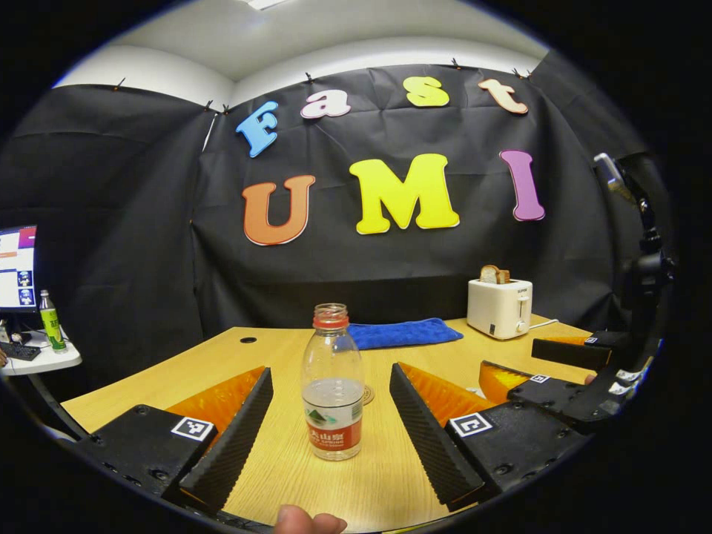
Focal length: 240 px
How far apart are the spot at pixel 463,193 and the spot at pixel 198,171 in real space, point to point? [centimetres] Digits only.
109.0
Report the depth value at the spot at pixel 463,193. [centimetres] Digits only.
69.1
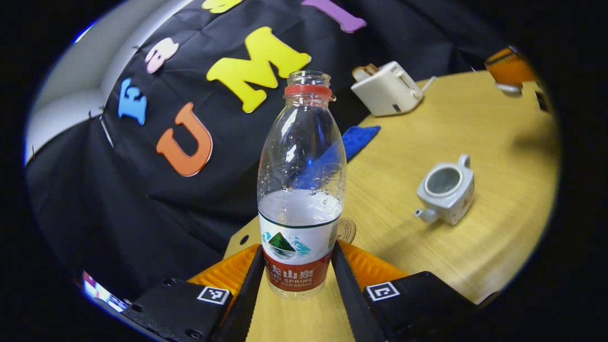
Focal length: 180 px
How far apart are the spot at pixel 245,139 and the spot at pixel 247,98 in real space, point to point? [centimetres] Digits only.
16.7
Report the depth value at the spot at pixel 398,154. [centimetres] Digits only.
34.4
